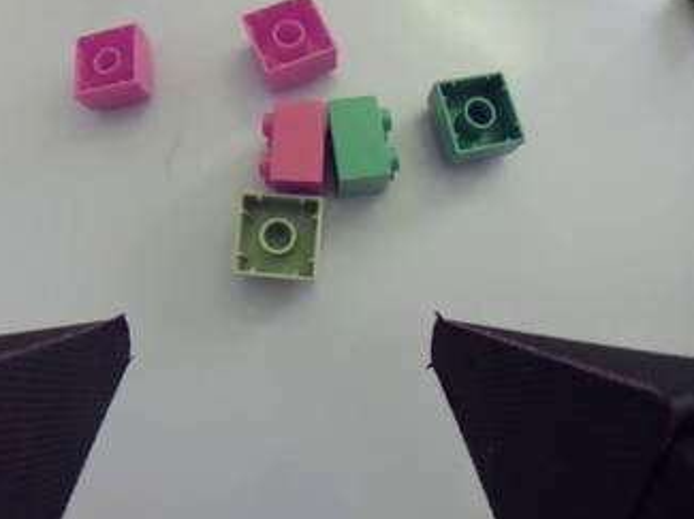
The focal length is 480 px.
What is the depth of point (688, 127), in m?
0.188
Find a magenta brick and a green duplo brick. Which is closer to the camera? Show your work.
Magenta brick: at (287, 30), depth ≈ 19.8 cm
Green duplo brick: at (357, 120), depth ≈ 17.4 cm
Depths: 17.4 < 19.8
Closer to the camera: green duplo brick
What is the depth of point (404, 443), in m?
0.179
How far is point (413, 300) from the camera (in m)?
0.190
